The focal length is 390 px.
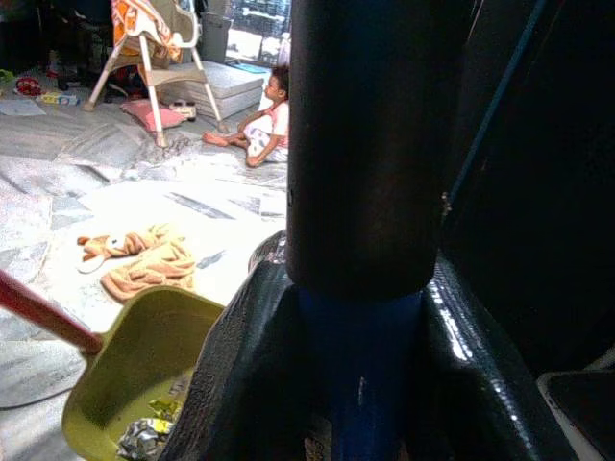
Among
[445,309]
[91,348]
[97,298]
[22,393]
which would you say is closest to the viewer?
[445,309]

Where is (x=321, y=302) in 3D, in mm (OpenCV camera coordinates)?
(2, 12, 60)

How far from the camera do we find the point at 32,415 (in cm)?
81.4

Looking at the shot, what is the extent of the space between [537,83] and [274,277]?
0.60 m

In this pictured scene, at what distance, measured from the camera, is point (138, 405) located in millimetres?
559

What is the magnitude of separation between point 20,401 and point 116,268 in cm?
42.1

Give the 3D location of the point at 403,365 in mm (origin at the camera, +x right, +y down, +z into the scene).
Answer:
(16, 23, 63)

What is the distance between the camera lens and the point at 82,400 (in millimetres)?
488

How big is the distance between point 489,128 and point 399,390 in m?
0.58

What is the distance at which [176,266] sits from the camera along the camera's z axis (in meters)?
1.23

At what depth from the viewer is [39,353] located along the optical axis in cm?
92.8

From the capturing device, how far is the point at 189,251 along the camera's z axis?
1.33 metres

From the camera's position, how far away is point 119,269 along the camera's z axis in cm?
117.1

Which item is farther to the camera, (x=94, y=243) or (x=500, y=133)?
(x=94, y=243)

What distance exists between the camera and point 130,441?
0.51 m

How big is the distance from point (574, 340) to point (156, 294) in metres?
0.85

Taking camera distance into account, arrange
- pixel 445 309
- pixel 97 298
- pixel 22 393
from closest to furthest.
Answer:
pixel 445 309, pixel 22 393, pixel 97 298

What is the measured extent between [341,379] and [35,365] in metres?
1.09

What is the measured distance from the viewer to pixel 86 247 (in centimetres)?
125.7

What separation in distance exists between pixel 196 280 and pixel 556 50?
3.532ft

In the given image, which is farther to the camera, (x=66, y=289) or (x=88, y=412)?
(x=66, y=289)

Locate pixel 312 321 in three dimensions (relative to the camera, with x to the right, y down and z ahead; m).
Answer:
(0.001, 0.015, 0.062)
